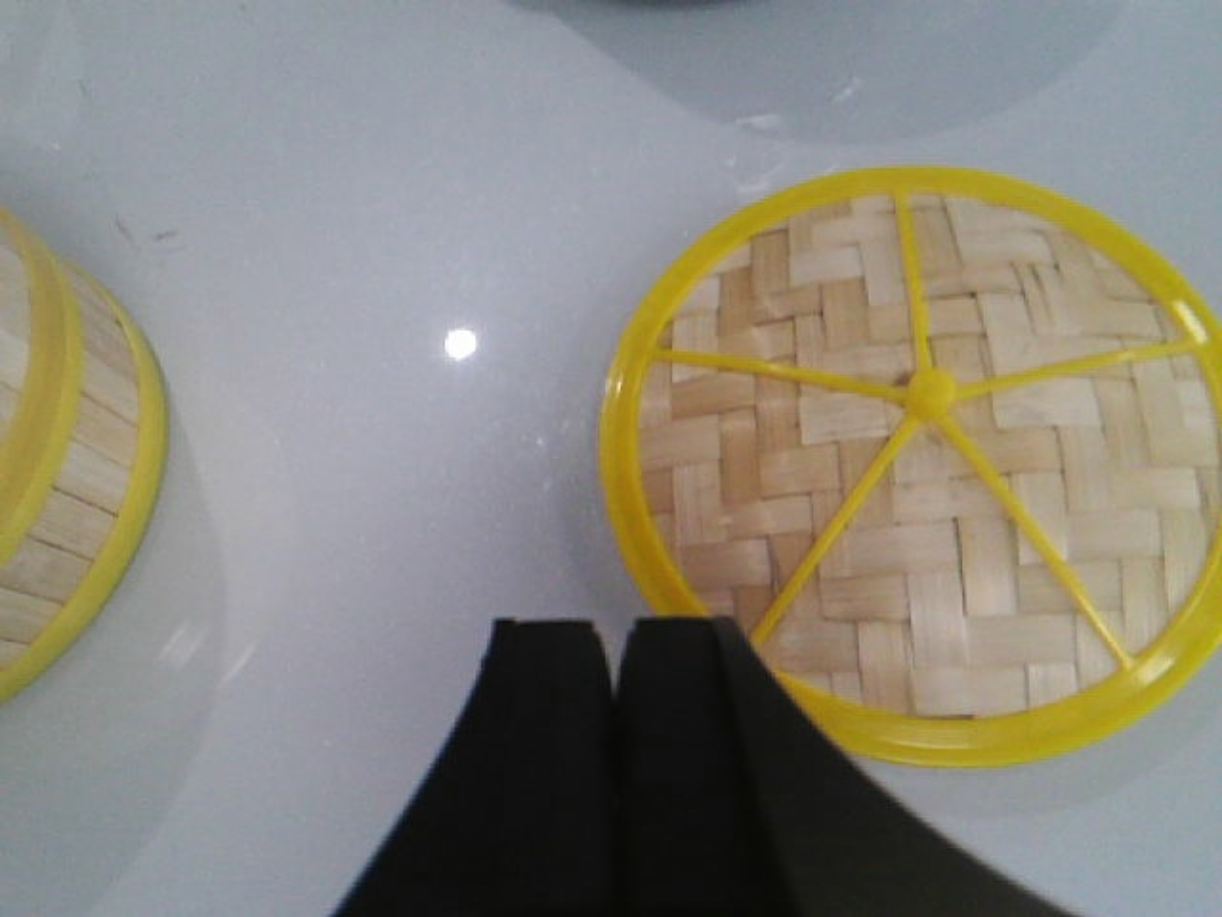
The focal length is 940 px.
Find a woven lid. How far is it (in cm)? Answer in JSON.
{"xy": [909, 419], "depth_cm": 30.4}
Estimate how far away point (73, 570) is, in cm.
33.9
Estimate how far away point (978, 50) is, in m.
0.41
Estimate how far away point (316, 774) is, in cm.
32.5
